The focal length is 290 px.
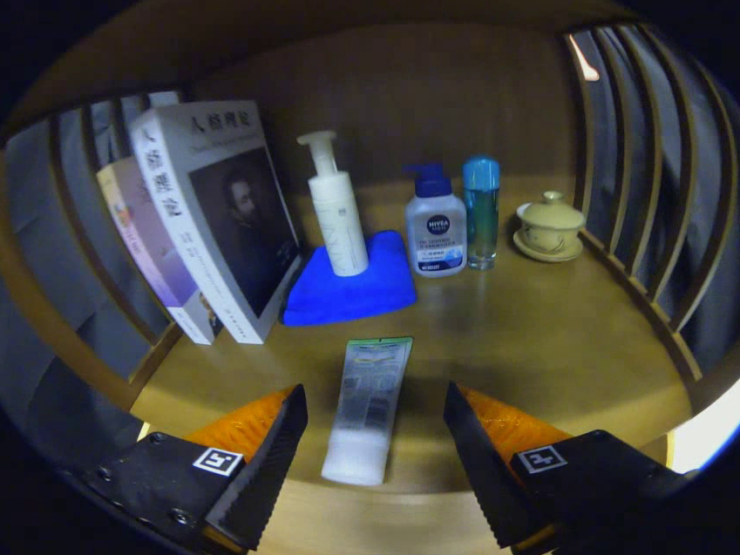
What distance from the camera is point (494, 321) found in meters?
0.24

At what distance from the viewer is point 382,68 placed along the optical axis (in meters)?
0.25

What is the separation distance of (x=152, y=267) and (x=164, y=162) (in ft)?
0.38

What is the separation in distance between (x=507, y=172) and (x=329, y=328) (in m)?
0.31

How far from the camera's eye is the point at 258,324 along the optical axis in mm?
264

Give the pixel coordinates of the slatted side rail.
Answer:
(19,265)

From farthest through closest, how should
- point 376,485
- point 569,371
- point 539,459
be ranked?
point 569,371
point 376,485
point 539,459

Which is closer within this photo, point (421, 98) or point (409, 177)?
point (421, 98)

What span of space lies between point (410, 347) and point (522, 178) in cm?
28.7

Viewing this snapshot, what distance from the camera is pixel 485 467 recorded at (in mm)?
72

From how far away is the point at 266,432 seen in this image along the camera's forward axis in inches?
3.66

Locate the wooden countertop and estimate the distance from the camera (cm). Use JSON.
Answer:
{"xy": [539, 347], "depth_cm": 20.3}

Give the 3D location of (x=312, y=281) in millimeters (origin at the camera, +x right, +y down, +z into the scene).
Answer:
(-63, 5, 306)

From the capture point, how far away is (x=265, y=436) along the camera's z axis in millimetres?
90

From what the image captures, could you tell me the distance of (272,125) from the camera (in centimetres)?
31.1

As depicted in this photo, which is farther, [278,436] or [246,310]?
[246,310]

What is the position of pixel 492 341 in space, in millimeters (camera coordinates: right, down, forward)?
(103, 62, 222)

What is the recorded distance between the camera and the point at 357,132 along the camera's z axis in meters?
0.31

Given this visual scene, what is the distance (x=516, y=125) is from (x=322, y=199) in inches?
10.30
